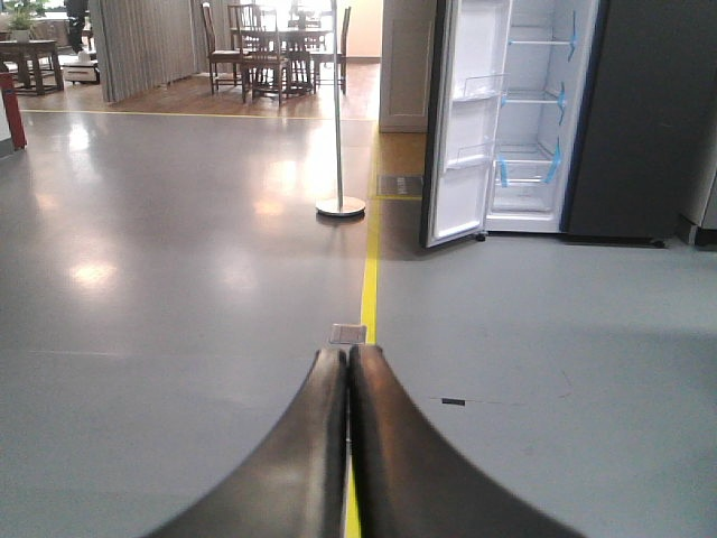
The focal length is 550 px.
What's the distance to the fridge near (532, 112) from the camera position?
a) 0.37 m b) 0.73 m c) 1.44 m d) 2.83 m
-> d)
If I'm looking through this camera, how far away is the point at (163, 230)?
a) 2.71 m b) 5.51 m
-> a)
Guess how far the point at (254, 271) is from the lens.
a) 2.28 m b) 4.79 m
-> a)
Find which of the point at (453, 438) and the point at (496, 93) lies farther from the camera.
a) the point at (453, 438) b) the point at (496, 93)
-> b)
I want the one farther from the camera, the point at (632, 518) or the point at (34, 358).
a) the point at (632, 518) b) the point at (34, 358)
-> b)
